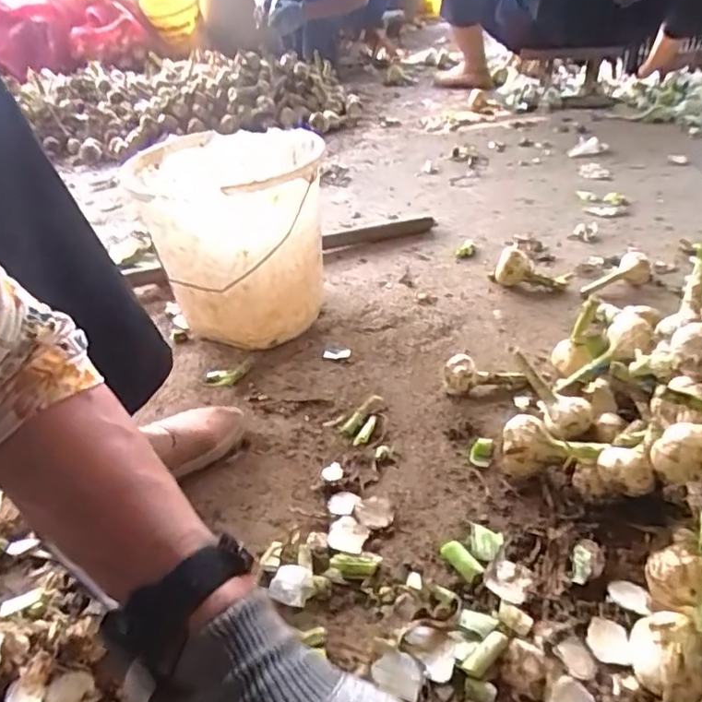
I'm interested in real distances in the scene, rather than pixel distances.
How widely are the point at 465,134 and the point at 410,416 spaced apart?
1100 mm

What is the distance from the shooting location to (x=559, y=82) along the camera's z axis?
1.724 m

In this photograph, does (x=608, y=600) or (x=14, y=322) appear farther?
(x=608, y=600)

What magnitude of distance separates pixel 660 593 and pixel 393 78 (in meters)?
2.010

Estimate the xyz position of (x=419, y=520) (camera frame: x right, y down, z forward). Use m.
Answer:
(0.070, 0.173, 0.593)

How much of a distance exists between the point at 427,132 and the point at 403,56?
2.959 ft

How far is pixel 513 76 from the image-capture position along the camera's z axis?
1994 millimetres

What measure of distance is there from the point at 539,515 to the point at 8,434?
0.473 meters

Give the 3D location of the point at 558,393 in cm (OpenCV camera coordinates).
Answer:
(22.4, 4.6, 62.7)

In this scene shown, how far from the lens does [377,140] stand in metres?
1.607

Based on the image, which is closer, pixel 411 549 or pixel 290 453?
pixel 411 549

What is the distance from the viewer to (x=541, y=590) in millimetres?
510

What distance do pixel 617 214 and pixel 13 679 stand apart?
1.138 m

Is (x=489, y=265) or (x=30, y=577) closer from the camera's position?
(x=30, y=577)

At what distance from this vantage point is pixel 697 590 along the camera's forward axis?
1.477 feet

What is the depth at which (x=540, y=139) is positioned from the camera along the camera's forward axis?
1.475 metres

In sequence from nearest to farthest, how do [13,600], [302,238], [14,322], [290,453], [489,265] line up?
[14,322]
[13,600]
[290,453]
[302,238]
[489,265]

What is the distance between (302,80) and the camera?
72.53 inches

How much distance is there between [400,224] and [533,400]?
1.762 feet

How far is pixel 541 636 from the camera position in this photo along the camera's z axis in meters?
0.474

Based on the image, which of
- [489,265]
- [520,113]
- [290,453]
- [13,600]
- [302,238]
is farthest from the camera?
[520,113]

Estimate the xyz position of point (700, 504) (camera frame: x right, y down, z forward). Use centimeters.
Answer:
(28.3, 12.4, 47.0)

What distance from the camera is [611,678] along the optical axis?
451 mm
